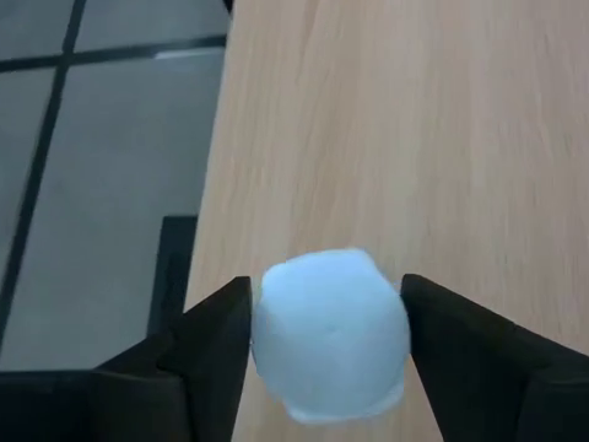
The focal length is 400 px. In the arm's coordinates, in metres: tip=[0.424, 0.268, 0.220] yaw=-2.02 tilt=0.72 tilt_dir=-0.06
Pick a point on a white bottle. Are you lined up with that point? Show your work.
White bottle: at (330, 332)
Spot straight below the gripper: (365, 316)
Offset right in the image ≈ 0.005 m (measured parallel to the ground, though from here the point appears left of the landing spot)
Offset up in the image ≈ -0.010 m
Image right, in the arm's axes = (cos(yaw), sin(yaw)) = (cos(-2.02), sin(-2.02)) = (-0.434, -0.901)
Image up, in the arm's axes = (-sin(yaw), cos(yaw)) = (0.901, -0.434)
Move = offset right × image right + offset up × image up = 0.005 × (-0.434, -0.901) + (-0.010) × (0.901, -0.434) = (-0.011, 0.000) m
Goal = tip + move = (0.424, 0.268) + (-0.011, 0.000) = (0.413, 0.268) m
Distance to move = √((-0.011)² + 0.000²) = 0.011 m
Lined up (within 0.02 m)? 0.011 < 0.02, so yes
